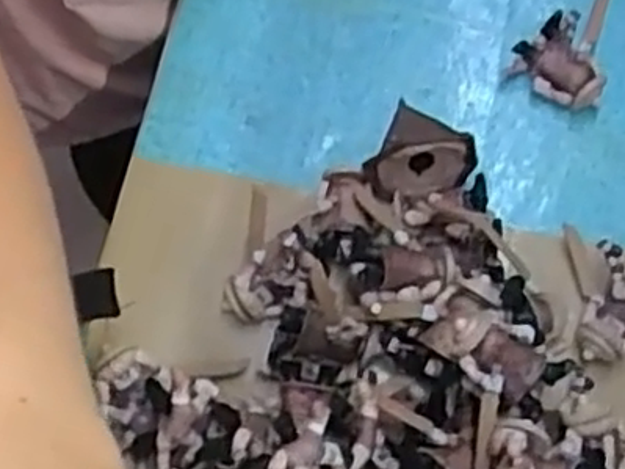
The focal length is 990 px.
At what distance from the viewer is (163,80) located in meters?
0.645

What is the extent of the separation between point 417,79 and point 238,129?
0.118 metres

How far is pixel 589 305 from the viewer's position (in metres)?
0.569

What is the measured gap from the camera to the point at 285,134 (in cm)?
62.7

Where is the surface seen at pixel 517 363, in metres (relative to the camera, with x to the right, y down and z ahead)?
(0.103, 0.064, 0.491)

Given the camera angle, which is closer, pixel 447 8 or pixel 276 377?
pixel 276 377

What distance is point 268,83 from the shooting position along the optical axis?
0.641 metres

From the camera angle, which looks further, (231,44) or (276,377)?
(231,44)

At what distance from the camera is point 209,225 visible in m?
0.612

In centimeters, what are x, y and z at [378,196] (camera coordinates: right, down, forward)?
(3.9, -2.2, 59.0)

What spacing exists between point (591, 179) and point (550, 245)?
52 mm

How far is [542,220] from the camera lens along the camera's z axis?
599 mm

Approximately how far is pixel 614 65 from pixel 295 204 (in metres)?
0.221

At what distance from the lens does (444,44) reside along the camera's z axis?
2.115 ft

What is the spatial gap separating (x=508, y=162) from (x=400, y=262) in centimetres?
12.4

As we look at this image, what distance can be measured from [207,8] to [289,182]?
0.139m

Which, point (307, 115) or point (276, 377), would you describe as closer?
point (276, 377)

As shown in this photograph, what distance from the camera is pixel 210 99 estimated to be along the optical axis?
0.638m

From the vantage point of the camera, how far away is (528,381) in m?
0.490

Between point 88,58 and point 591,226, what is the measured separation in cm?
34.0

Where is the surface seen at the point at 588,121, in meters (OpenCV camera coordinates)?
(0.175, -0.072, 0.620)
